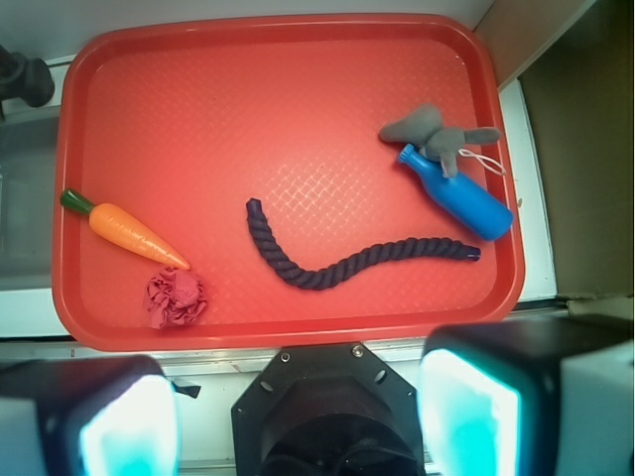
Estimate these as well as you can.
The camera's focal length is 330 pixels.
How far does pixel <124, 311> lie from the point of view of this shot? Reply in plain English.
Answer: Relative to the camera, pixel <124, 311> sits at a depth of 28.1 cm.
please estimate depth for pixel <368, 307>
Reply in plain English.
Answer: From where the picture was taken, pixel <368, 307> is about 28.9 cm away.
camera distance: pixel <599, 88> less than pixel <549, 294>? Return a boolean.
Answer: True
